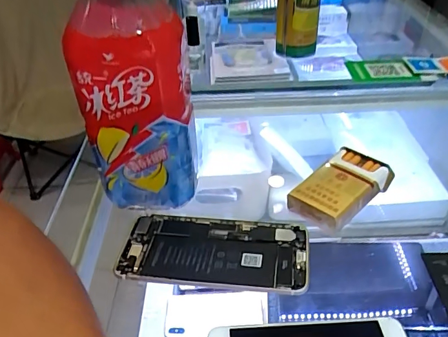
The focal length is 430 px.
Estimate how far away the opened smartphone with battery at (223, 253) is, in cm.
35.9
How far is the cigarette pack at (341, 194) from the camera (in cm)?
40.8
